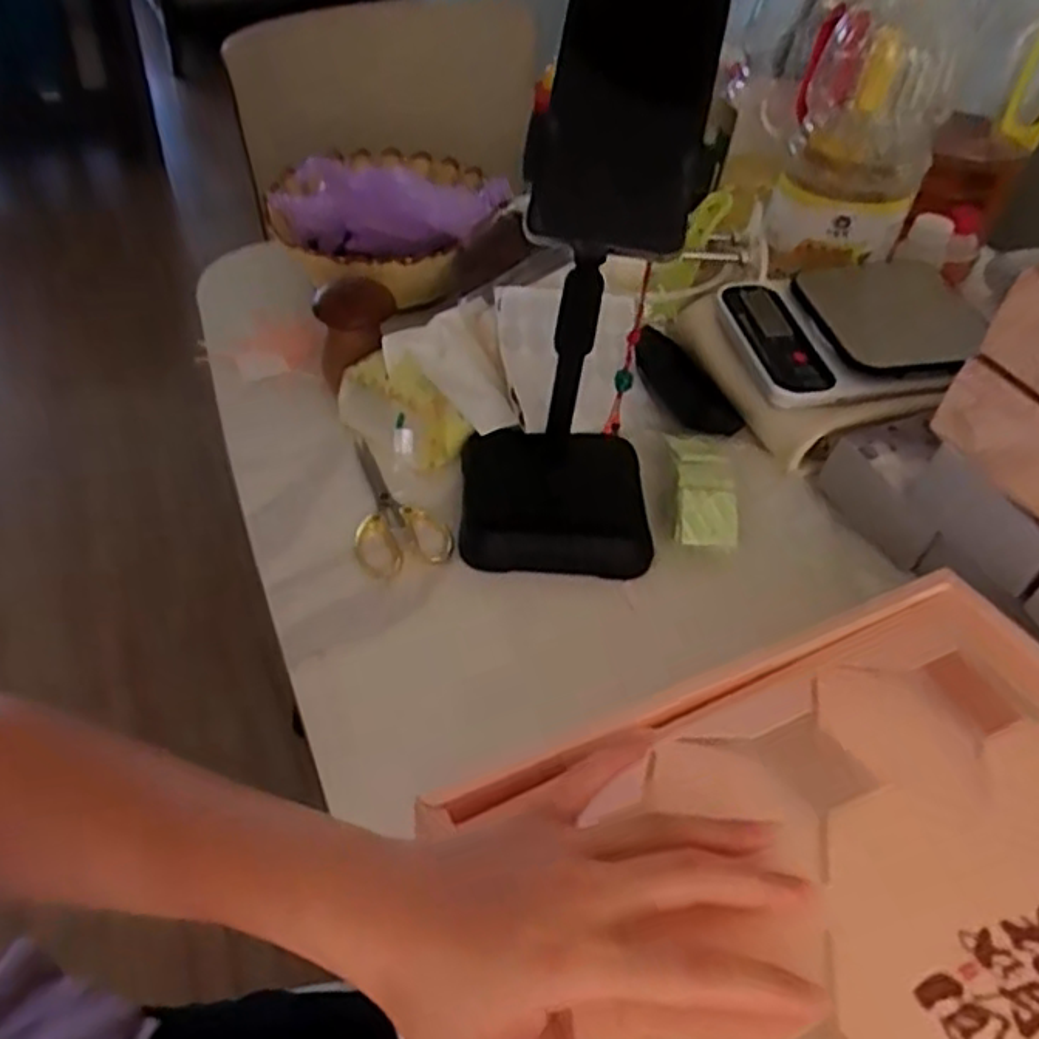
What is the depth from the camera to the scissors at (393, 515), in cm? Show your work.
Opposite edges: (354, 443), (455, 549)
Physical size parallel to the image plane: about 10.1 cm
Size in the image = sqrt((455 - 354)^2 + (549 - 443)^2) = 146 px
Focal length: about 860 px
Depth = focal length * physical size / size in the image = 860 * 10.1 / 146 = 59.5 cm
